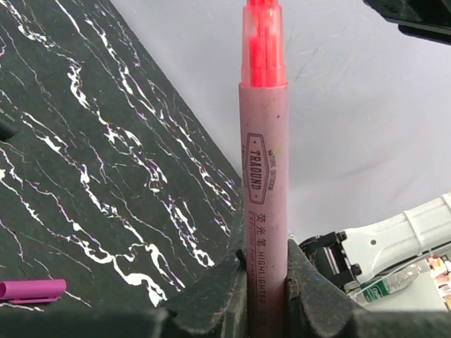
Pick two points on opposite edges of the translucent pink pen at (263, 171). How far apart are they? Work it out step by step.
Physical size ≈ 1.1 cm
Edges: (243, 172), (287, 170)
Size in pixels = √((287 - 243)² + (172 - 170)²) = 44 px
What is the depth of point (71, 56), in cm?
41.8
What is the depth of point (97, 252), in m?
0.32
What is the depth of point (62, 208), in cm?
31.0
